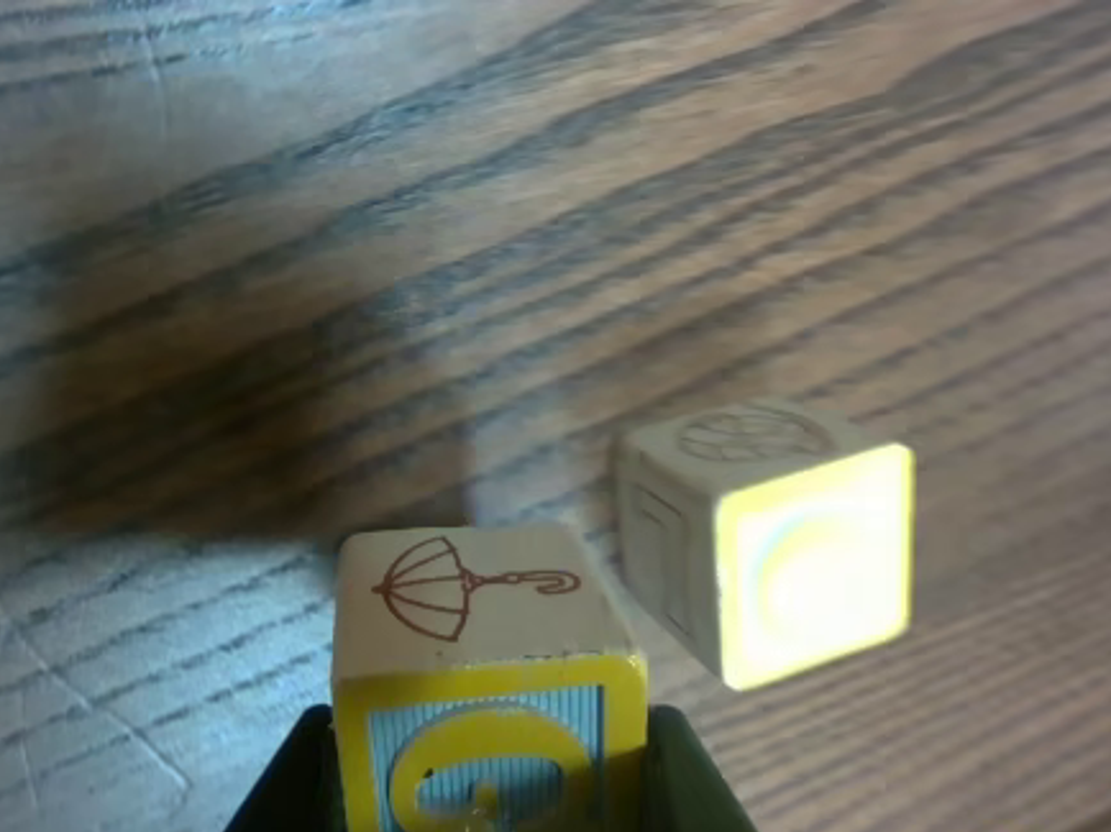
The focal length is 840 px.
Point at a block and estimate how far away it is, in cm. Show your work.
Pixel: (490, 666)
Edges: (337, 723), (644, 711)
Apparent size = sqrt((644 - 337)^2 + (723 - 711)^2) = 307 px
Real size ≈ 2.9 cm
Depth = focal length * real size / apparent size = 840 * 2.9 / 307 = 7.9 cm
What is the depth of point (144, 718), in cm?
12.1
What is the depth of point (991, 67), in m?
0.130
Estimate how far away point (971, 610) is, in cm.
16.6
